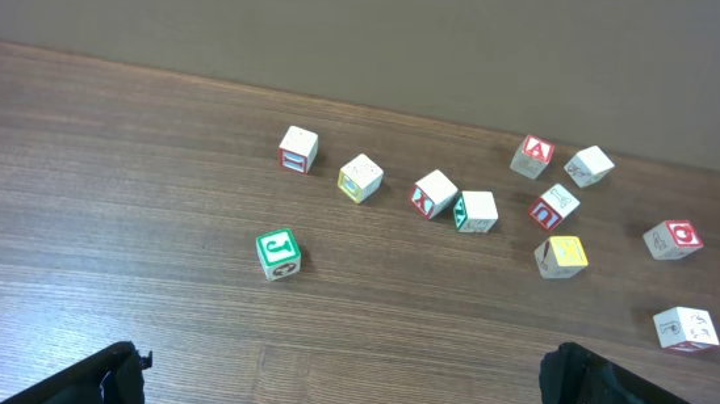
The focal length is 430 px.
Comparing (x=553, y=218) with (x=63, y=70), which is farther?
(x=63, y=70)

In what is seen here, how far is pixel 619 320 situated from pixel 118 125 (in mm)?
524

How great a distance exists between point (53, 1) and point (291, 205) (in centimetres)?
32.4

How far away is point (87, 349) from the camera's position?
12.40 inches

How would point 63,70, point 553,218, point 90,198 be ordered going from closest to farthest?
1. point 90,198
2. point 553,218
3. point 63,70

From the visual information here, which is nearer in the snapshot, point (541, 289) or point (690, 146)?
point (541, 289)

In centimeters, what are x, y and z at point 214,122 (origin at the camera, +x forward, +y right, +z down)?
(45.2, -15.4, -8.4)

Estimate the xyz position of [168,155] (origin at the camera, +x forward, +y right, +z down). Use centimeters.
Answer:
(42.2, -19.1, -4.6)

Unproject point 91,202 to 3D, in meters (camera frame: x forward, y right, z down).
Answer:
(0.381, -0.245, 0.001)

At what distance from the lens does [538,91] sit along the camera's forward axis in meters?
0.453

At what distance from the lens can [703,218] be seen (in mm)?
473

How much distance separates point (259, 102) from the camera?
47.6 centimetres

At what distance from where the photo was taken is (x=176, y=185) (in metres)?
0.404

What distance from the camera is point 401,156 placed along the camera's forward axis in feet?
1.514

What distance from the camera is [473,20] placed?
396mm

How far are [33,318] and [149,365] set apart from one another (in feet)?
0.331

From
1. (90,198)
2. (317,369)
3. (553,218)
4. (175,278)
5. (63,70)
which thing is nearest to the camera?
(317,369)

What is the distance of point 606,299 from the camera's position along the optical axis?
400 millimetres

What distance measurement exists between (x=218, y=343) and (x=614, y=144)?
0.478 metres

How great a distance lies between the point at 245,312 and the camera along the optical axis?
1.139 ft

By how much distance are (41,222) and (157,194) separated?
0.098 meters

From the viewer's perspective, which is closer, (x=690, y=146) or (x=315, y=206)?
(x=315, y=206)

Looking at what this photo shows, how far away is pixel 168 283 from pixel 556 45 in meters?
0.411
